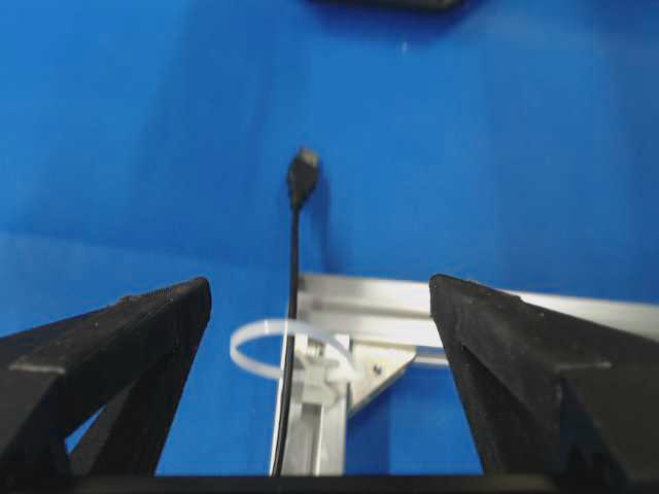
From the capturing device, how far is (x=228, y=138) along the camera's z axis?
0.357 meters

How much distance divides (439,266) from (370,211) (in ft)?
0.146

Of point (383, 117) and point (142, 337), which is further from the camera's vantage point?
point (383, 117)

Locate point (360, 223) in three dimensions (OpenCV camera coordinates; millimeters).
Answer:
(18, -16, 336)

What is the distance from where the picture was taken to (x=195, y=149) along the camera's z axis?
1.153ft

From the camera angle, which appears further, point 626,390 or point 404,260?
point 404,260

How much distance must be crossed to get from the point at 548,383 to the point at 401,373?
0.651ft

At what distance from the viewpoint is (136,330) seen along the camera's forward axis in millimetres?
112

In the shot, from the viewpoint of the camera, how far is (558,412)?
0.292 ft

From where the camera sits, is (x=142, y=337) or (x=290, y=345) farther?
(x=290, y=345)

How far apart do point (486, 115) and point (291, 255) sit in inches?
5.96

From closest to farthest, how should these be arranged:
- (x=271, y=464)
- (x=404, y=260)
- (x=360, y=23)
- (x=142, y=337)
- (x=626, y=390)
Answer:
1. (x=626, y=390)
2. (x=142, y=337)
3. (x=271, y=464)
4. (x=404, y=260)
5. (x=360, y=23)

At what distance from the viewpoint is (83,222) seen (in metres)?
0.327

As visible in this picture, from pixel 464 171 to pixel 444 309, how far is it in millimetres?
225

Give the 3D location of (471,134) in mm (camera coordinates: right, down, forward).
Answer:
(80, -67, 367)

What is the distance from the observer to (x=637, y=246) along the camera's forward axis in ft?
1.115

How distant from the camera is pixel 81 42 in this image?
38.5 cm

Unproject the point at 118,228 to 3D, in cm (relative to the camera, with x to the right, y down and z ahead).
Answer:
(-10.1, -1.4, 32.7)

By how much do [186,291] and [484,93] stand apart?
0.290 metres

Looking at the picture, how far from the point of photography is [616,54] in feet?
1.323

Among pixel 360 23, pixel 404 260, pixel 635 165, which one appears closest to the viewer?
pixel 404 260

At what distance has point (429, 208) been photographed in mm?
343

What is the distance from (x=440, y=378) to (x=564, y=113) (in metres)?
0.177
